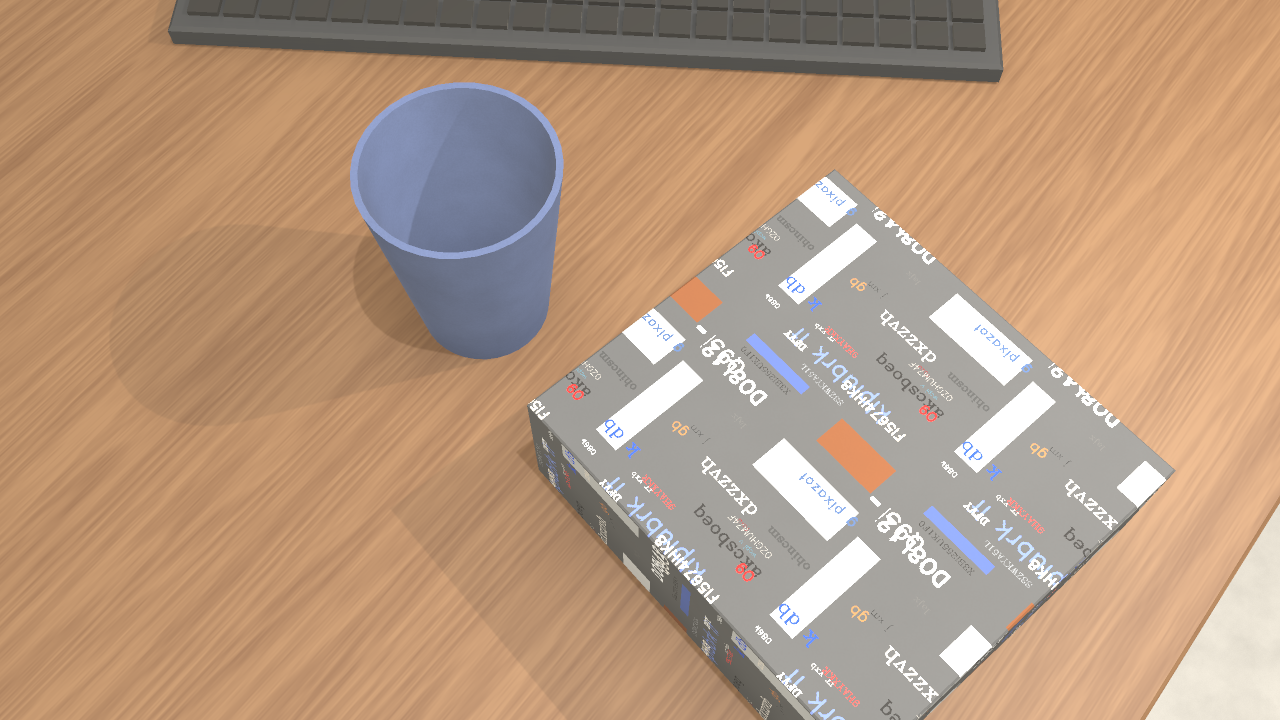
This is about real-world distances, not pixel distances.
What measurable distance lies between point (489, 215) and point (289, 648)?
0.214m

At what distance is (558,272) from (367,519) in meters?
0.150

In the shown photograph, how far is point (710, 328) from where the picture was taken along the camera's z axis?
0.561 m

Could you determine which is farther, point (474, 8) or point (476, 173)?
point (474, 8)

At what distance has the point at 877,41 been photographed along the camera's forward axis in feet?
2.300

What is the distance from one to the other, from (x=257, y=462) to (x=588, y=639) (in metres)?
0.171

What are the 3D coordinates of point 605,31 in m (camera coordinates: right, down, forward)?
(-0.018, -0.170, 0.702)

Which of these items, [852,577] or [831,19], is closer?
[852,577]

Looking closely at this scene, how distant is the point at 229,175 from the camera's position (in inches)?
26.82

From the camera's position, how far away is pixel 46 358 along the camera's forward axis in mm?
635

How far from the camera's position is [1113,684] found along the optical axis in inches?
22.24

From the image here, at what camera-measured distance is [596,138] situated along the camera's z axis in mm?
691

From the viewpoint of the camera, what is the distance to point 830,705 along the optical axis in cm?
49.1

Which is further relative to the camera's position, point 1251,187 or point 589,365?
point 1251,187

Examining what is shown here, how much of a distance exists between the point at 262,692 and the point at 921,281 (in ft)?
1.066

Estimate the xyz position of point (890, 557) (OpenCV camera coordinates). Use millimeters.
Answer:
(96, 75, 517)

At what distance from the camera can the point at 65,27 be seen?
72.4cm

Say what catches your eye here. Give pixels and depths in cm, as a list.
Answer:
- box (839,465): 53.4 cm
